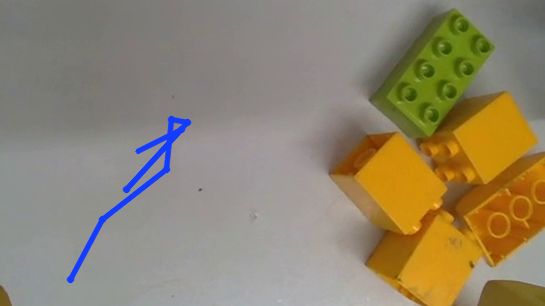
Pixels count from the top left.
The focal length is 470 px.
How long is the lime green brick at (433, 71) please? 6.7 centimetres
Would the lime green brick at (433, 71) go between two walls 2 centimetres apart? no
